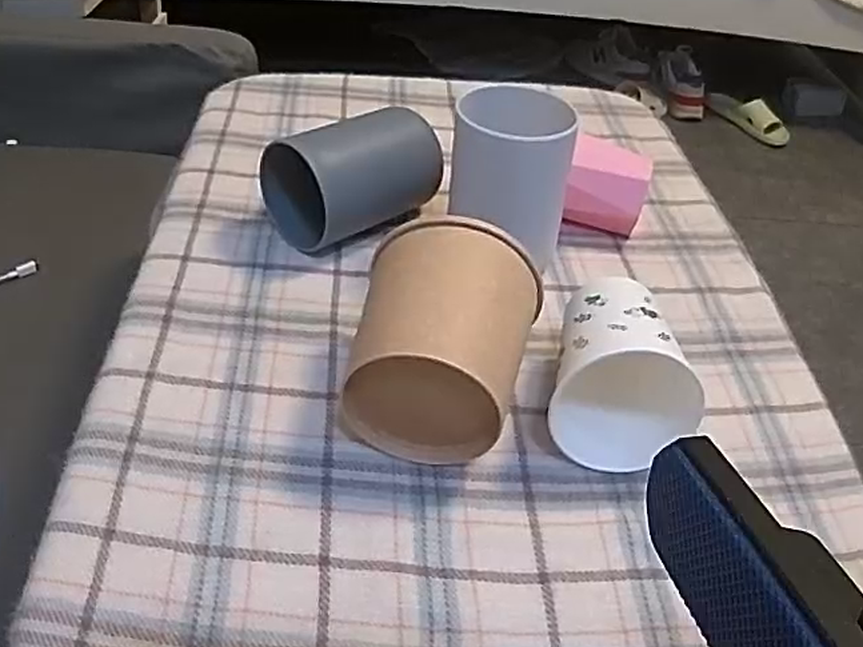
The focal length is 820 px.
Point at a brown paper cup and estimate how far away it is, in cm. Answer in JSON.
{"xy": [443, 339], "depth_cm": 33.5}
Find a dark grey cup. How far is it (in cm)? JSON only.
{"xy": [350, 179], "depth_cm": 48.6}
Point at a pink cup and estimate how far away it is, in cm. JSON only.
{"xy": [606, 182], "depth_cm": 50.4}
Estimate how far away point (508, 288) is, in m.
0.37
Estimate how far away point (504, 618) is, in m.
0.29
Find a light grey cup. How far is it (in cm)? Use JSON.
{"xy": [512, 162], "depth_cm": 43.4}
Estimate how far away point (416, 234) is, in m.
0.39
